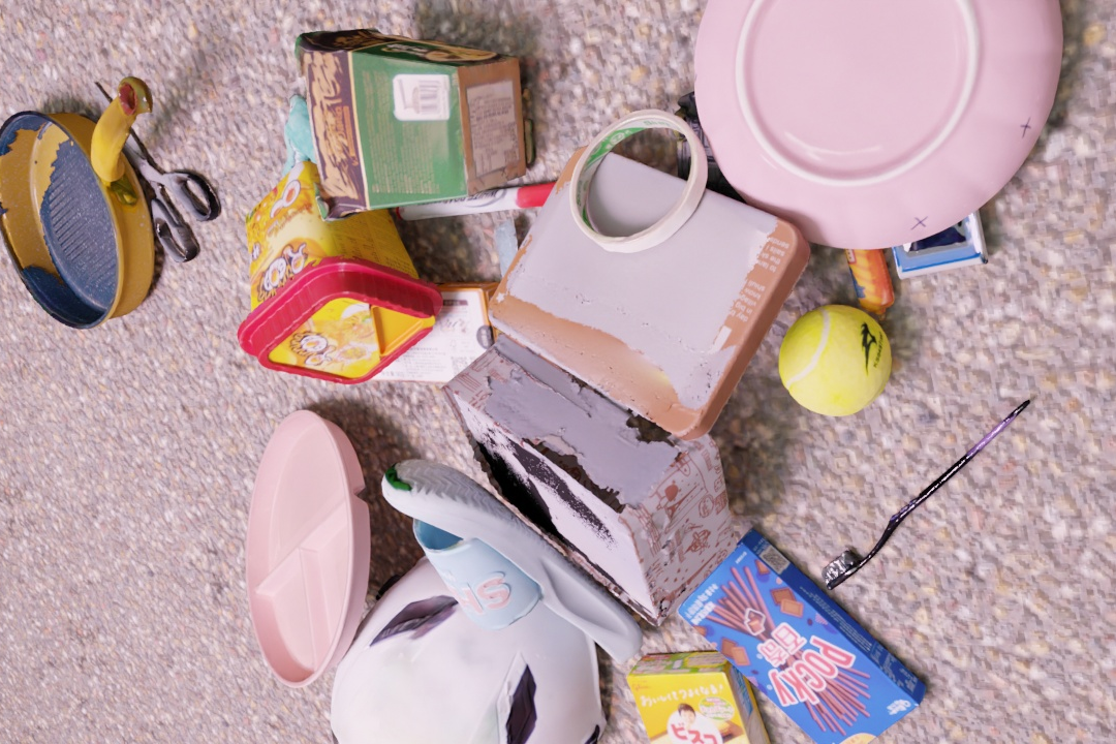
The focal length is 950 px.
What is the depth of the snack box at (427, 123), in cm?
61.6
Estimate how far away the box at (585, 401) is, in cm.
58.1
